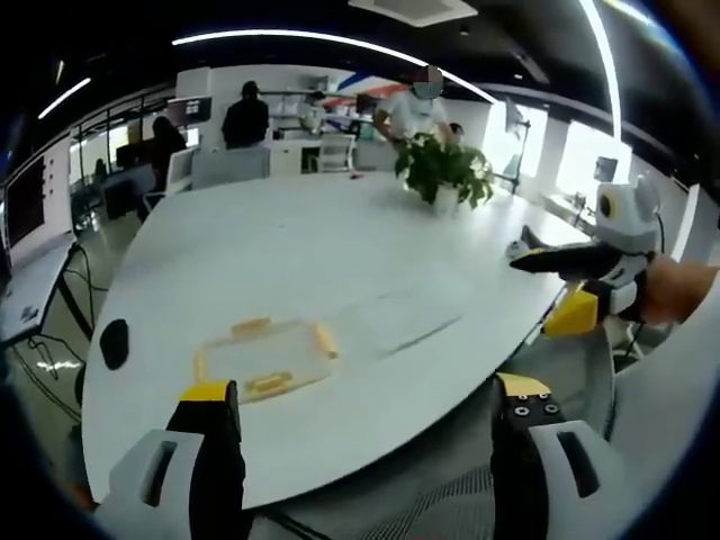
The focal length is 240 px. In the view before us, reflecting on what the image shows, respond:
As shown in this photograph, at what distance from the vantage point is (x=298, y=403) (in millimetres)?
247

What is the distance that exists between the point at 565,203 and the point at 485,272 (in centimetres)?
363.9

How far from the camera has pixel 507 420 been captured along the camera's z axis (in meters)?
0.064

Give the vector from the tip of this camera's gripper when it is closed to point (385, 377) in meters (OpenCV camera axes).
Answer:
(0.029, 0.092, 0.170)

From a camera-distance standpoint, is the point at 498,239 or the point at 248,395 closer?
the point at 248,395

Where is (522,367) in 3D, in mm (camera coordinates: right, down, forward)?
(240, 149, 285)

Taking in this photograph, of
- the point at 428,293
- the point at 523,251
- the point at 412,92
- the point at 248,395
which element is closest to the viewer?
the point at 248,395

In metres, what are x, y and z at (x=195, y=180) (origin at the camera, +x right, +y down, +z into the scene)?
(-0.878, -0.461, 0.932)

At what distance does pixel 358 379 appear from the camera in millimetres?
287

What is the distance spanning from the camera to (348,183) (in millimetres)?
1046

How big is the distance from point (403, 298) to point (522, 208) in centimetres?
133.6

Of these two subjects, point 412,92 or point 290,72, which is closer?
point 412,92

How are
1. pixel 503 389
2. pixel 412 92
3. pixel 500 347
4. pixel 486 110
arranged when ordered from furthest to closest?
pixel 486 110 → pixel 412 92 → pixel 500 347 → pixel 503 389

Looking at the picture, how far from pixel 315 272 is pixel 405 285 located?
179 millimetres

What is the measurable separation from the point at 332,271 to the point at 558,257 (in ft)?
1.283

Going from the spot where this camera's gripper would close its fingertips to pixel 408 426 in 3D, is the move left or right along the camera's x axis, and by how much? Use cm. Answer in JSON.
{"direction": "right", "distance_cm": 5.4}

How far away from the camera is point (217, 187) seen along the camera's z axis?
2.904 ft

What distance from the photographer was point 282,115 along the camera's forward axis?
11.999 ft

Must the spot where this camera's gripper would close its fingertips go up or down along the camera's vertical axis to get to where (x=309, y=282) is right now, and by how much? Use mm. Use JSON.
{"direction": "up", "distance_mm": 27}

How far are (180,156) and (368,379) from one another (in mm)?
2151

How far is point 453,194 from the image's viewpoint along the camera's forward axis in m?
0.762

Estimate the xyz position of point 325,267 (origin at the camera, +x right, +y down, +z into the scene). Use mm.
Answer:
(-81, -6, 480)

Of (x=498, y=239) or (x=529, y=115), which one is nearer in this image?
(x=498, y=239)

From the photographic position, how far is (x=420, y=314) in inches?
15.80

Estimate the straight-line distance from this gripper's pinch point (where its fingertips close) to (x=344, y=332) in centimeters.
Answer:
23.2

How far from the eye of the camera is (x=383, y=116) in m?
1.346

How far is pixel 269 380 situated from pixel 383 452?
0.153 m
